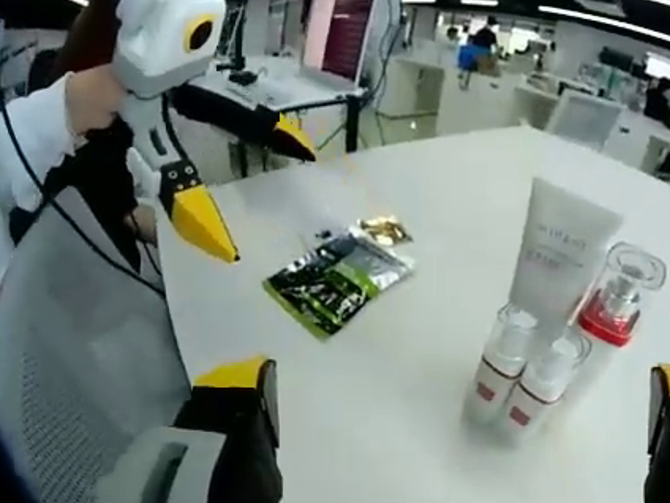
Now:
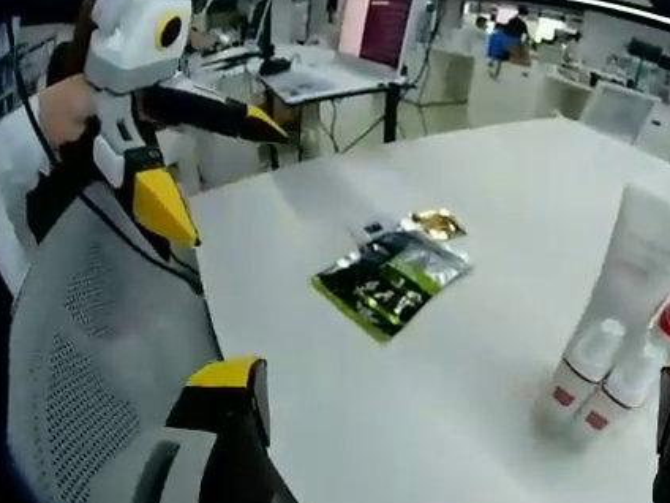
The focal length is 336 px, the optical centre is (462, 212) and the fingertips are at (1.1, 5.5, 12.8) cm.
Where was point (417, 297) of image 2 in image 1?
[358, 299]
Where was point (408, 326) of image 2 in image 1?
[347, 326]
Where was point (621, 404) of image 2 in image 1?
[538, 398]
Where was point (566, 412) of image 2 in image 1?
[490, 407]
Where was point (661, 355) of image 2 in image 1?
[574, 350]
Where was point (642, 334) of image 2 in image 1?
[556, 329]
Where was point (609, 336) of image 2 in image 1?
[518, 329]
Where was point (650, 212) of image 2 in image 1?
[560, 205]
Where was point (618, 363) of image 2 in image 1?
[531, 357]
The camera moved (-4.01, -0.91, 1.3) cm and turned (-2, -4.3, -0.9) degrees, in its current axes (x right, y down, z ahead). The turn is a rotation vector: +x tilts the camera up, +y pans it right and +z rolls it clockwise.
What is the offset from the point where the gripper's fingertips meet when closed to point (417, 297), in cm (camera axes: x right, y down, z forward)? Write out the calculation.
Same point in image 1: (358, 299)
Lens distortion: too large to triangulate
Estimated depth ~ 33.7 cm
Right of the camera ~ -4.7 cm
Down from the camera ~ 8.8 cm
Offset = (right, down, depth) - fingertips = (-4.7, 8.8, 33.7) - (1.1, 5.5, 12.8) = (-5.8, 3.3, 20.9) cm
Would the fingertips close on that exact spot? no
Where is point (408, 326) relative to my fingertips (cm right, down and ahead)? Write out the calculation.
Same point in image 1: (347, 326)
Lens distortion: too large to triangulate
Estimated depth ~ 30.4 cm
Right of the camera ~ -5.2 cm
Down from the camera ~ 10.9 cm
Offset = (right, down, depth) - fingertips = (-5.2, 10.9, 30.4) - (1.1, 5.5, 12.8) = (-6.3, 5.4, 17.6) cm
Would the fingertips close on that exact spot? no
